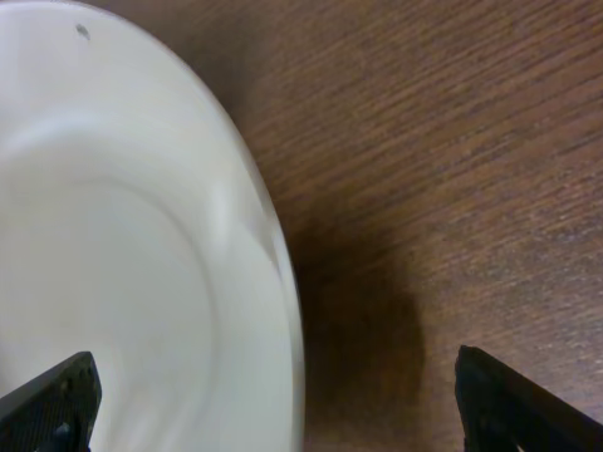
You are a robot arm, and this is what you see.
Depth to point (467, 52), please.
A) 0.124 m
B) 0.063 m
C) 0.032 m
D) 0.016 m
A
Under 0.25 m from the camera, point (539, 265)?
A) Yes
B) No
A
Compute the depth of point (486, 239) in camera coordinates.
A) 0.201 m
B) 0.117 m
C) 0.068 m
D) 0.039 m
B
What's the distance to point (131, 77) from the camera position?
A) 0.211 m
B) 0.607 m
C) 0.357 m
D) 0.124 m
D
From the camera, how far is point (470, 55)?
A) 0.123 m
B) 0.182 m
A
